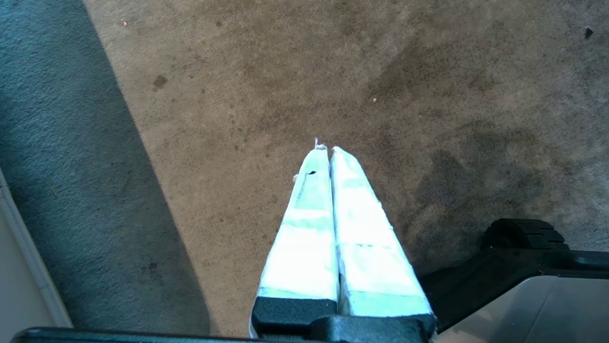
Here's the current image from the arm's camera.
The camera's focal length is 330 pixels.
Question: How far does pixel (192, 20) sit from pixel (446, 127)? In inches, please. Round it.
Answer: Just about 18 inches.

Question: How far off is pixel (192, 20) from whoever took this picture? In inches, please. Round it.
Answer: 22 inches from the camera.

Question: How far back from the lens is pixel (265, 209)? In inches, please. Round it.
Answer: Pixel (265, 209) sits about 23 inches away.

Question: Give me the depth of pixel (446, 127). In inches, please. Round it.
Answer: The camera is 22 inches from pixel (446, 127).

Question: What's the depth of pixel (218, 13) in this frame? In inches, please. Round it.
Answer: Somewhere near 21 inches.

